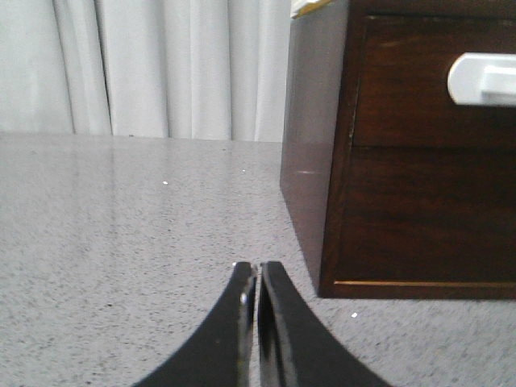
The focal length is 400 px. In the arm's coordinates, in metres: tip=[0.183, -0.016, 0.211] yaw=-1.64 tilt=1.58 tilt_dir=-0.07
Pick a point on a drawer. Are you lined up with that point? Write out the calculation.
Drawer: pixel (405, 109)
Going straight down, the gripper lands: below the image
Offset right in the image: about 0.096 m
Offset up in the image: about 0.158 m
Image right, in the arm's axes = (cos(yaw), sin(yaw)) = (cos(-1.64), sin(-1.64)) = (-0.069, -0.998)
Image up, in the arm's axes = (-sin(yaw), cos(yaw)) = (0.998, -0.069)
Move = offset right * image right + offset up * image up = 0.096 * (-0.069, -0.998) + 0.158 * (0.998, -0.069) = (0.151, -0.107) m
Target = tip + move = (0.183, -0.016) + (0.151, -0.107) = (0.334, -0.123) m
Distance to move = sqrt(0.151^2 + (-0.107)^2) = 0.185 m
Lined up (within 0.02 m)? 0.185 >= 0.02, so no
